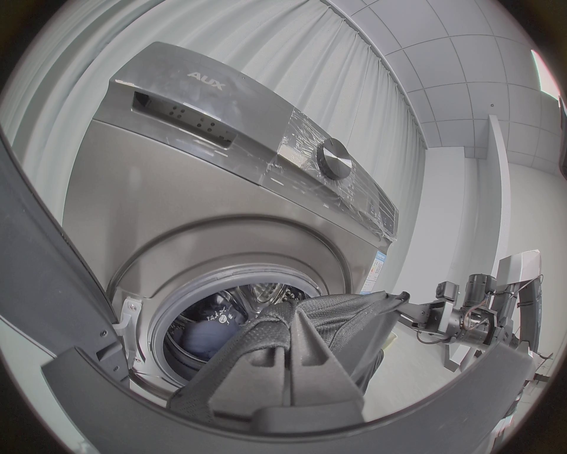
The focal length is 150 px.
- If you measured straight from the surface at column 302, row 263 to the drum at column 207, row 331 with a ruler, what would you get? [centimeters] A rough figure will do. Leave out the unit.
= 33
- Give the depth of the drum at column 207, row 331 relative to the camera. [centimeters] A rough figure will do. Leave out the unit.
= 33
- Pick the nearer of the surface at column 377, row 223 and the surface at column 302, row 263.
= surface at column 302, row 263
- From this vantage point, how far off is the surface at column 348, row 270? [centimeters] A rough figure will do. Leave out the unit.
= 28
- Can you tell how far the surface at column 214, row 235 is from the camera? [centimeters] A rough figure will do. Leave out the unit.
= 16
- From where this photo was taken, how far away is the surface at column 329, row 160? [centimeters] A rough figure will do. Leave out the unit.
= 18
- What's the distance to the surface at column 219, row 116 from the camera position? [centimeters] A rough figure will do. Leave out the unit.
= 12
